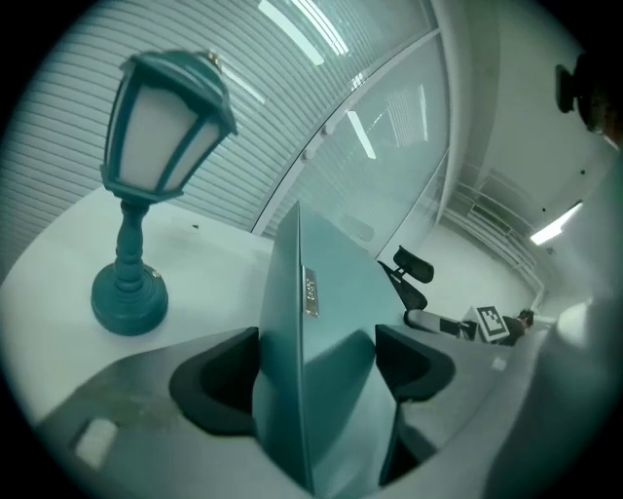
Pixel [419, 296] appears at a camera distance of 31.2 inches.
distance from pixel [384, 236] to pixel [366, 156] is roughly 28.0 inches
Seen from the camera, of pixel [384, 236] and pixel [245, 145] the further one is pixel [384, 236].
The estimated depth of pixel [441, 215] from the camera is 95.3 inches.
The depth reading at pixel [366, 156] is 20.2 inches.
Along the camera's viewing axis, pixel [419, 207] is 48.8 inches out.
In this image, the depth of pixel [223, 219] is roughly 14.0 inches.
